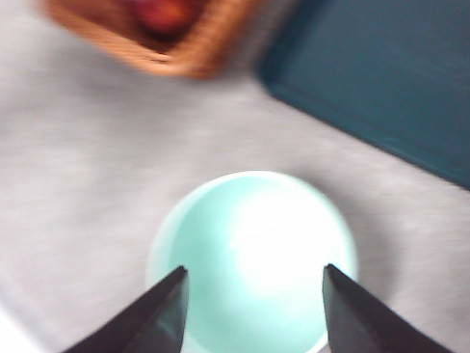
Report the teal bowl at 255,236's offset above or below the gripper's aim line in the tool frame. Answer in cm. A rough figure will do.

9 centimetres down.

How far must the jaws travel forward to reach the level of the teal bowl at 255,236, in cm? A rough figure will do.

18 centimetres.

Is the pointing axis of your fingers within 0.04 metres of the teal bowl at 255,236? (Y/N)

N.

